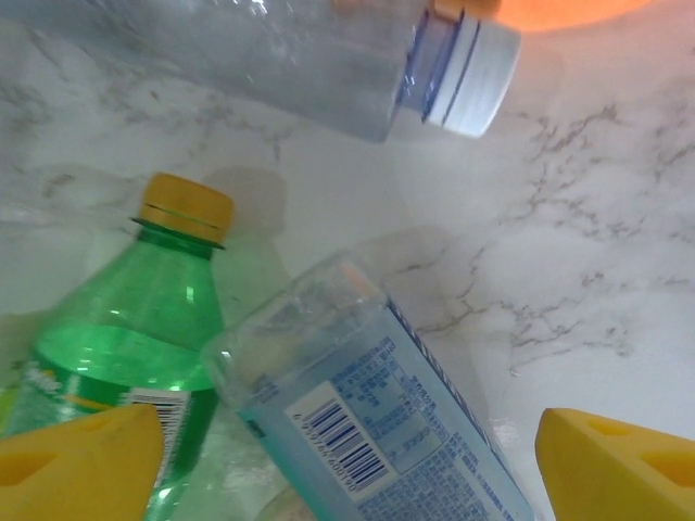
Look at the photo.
Q: Which of left or right would make the claim 'the green-labelled bottle at [122, 341] isn't on the gripper's ___' the truth, judging by the camera view? Return JSON.
A: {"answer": "right"}
Q: If this photo were flipped left-to-right, on which side would the green-labelled bottle at [122, 341] appear, left or right? Return JSON.
A: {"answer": "right"}
